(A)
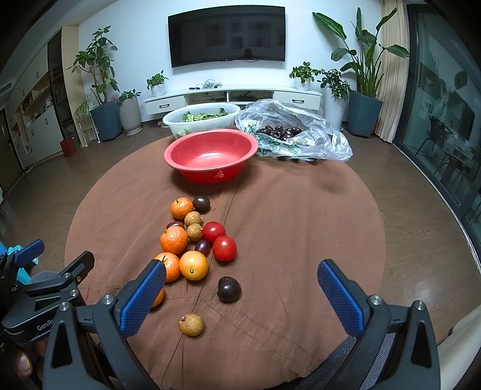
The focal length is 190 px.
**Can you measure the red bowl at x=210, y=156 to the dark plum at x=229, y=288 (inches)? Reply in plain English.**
Somewhere around 13.0 in.

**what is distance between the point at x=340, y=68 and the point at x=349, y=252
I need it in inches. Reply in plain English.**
Just about 94.0 in.

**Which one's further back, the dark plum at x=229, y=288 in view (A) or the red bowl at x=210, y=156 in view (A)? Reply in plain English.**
the red bowl

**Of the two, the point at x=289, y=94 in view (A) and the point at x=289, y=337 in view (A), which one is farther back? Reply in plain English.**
The point at x=289, y=94 in view (A) is deeper.

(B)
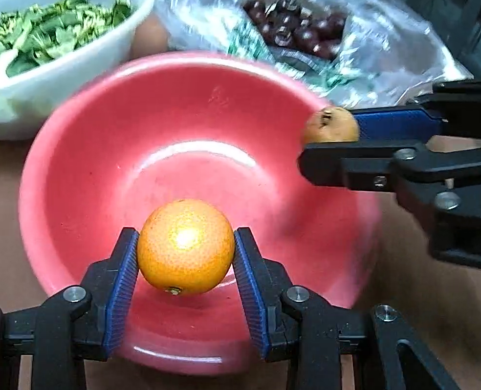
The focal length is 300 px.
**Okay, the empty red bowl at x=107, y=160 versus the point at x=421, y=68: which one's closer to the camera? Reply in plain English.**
The empty red bowl at x=107, y=160 is nearer the lens.

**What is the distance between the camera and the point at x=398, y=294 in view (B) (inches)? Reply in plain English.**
The camera is 7.6 in from the point at x=398, y=294 in view (B).

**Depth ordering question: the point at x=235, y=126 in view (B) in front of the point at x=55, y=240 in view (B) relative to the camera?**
Nope

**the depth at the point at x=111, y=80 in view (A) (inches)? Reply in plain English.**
It's about 58.7 in away.

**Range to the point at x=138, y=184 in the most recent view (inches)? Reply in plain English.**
Roughly 7.7 in from the viewpoint.

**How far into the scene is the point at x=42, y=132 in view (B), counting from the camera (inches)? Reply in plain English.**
5.5 in, roughly.

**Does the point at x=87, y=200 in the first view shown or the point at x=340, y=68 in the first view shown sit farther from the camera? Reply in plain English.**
My answer is the point at x=340, y=68 in the first view shown.

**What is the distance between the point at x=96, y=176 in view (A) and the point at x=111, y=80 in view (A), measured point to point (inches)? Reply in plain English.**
Best guess: 55.3 in.

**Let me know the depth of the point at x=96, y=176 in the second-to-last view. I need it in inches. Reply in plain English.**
Looks like 52.4 in.

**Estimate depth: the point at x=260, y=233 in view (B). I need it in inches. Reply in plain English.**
Around 7.8 in.

